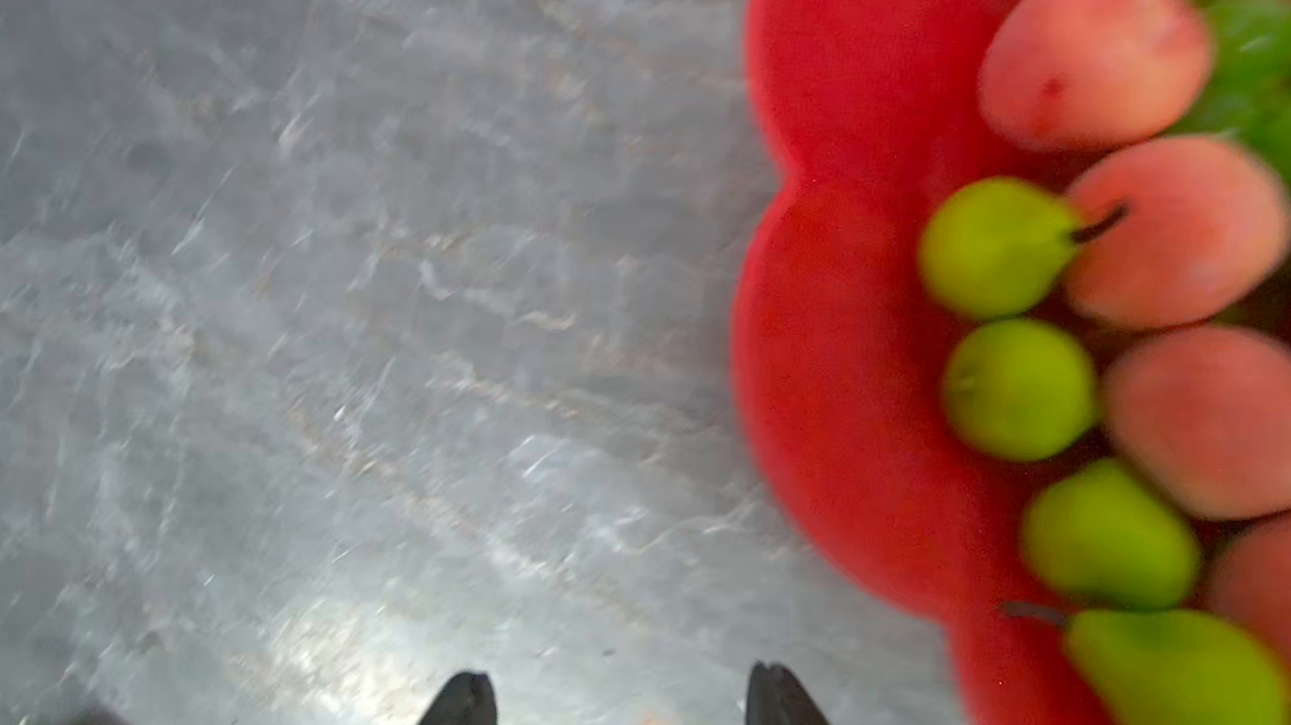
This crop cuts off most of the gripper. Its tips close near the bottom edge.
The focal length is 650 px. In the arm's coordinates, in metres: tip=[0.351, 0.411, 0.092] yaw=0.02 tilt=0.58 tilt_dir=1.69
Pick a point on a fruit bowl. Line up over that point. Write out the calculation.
Fruit bowl: pixel (863, 11)
Spot straight below the gripper: (643, 568)
Error right in the image ~ 0.053 m
Error up in the image ~ 0.128 m
Image right, in the arm's axes = (cos(yaw), sin(yaw)) = (cos(0.02), sin(0.02)) = (1.000, 0.020)
Image up, in the arm's axes = (-sin(yaw), cos(yaw)) = (-0.020, 1.000)
Move = error right * image right + error up * image up = 0.053 * (1.000, 0.020) + 0.128 * (-0.020, 1.000) = (0.050, 0.129) m
New position = tip + move = (0.351, 0.411) + (0.050, 0.129) = (0.401, 0.540) m
Length of the move = sqrt(0.050**2 + 0.129**2) = 0.138 m
Lined up before moving (within 0.02 m)? 0.138 >= 0.02, so no
